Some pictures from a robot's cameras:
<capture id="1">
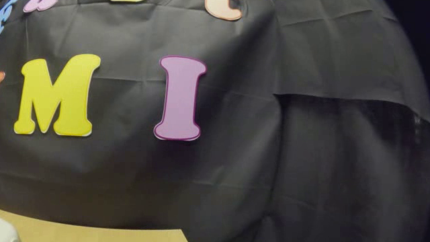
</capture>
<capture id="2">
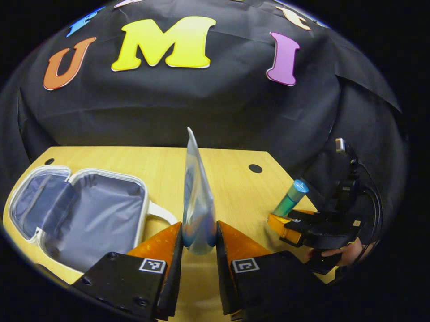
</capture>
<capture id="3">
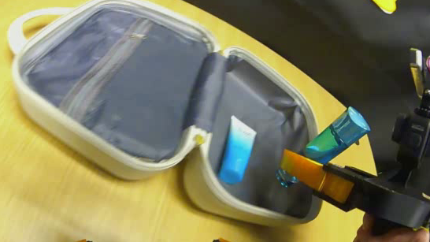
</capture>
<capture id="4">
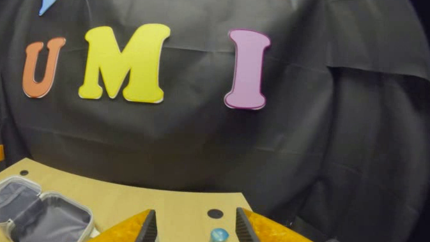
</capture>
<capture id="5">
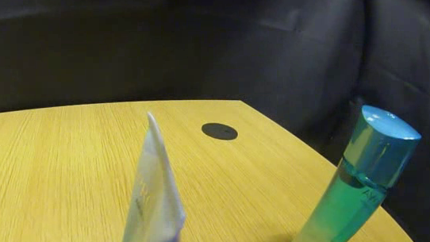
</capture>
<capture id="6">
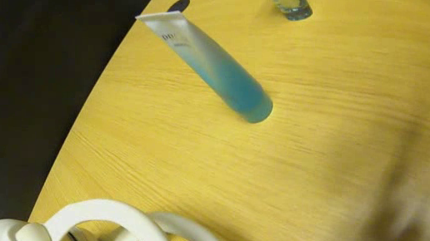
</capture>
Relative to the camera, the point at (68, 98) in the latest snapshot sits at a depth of 41.7 centimetres.
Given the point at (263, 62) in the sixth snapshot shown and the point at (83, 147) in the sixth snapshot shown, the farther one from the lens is the point at (83, 147) in the sixth snapshot shown.
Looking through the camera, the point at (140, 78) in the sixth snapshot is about 37.3 centimetres away.
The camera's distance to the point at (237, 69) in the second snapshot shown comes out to 38.1 centimetres.
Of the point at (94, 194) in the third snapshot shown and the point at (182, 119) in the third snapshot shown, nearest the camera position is the point at (94, 194) in the third snapshot shown.
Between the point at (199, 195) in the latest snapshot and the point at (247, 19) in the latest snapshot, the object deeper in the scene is the point at (247, 19) in the latest snapshot.
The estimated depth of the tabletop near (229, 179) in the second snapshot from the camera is 42.4 centimetres.
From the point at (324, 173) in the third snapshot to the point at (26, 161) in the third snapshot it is 30.5 centimetres.
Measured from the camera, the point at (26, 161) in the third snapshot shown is 19.6 centimetres away.
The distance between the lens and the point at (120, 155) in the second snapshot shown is 41.7 centimetres.
